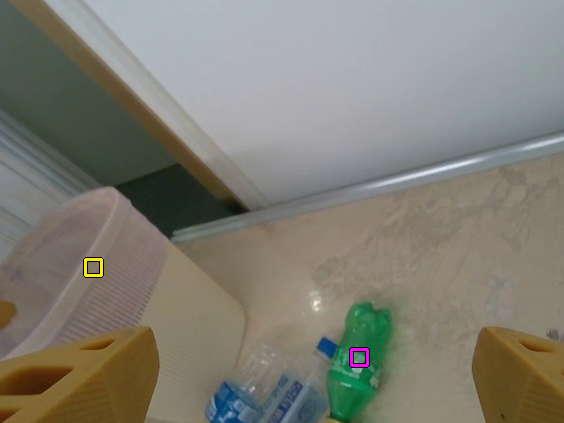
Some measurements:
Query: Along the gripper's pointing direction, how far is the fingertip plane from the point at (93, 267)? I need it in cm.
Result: 28.0 centimeters
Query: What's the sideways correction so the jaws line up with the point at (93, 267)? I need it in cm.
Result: Left: 24.8 centimeters
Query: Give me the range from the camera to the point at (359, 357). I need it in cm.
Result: 45.6 centimeters
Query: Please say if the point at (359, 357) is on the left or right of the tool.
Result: Right
